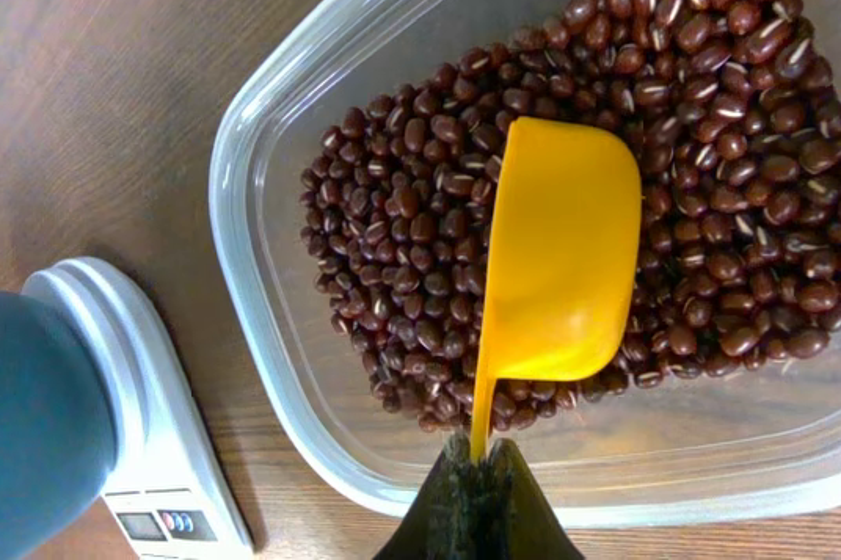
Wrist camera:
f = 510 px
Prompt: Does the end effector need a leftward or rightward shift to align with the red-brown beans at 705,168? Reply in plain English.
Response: I'd say right.

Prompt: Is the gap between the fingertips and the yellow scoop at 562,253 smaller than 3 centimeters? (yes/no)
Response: No.

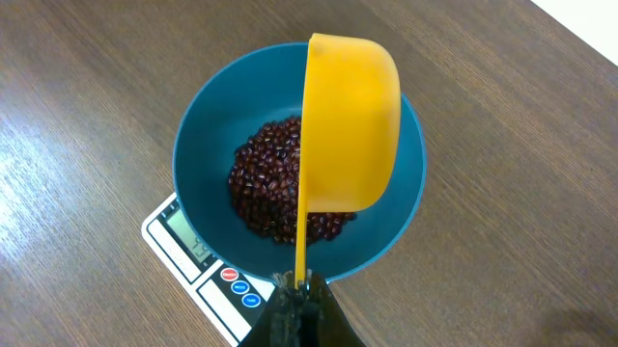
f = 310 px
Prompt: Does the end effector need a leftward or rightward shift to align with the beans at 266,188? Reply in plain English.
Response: I'd say left.

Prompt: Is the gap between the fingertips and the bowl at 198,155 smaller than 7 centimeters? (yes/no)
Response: No.

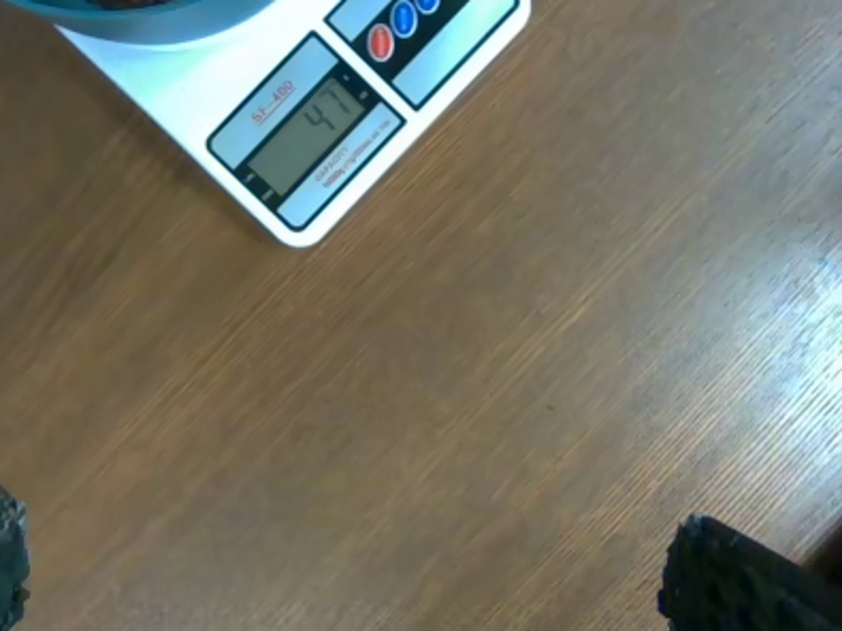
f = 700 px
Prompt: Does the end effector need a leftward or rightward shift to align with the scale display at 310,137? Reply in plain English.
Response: I'd say left.

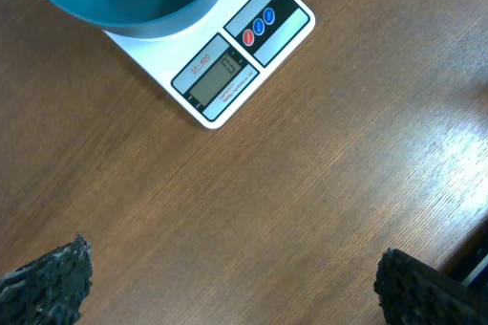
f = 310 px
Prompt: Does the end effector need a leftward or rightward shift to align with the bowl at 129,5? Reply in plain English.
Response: I'd say left.

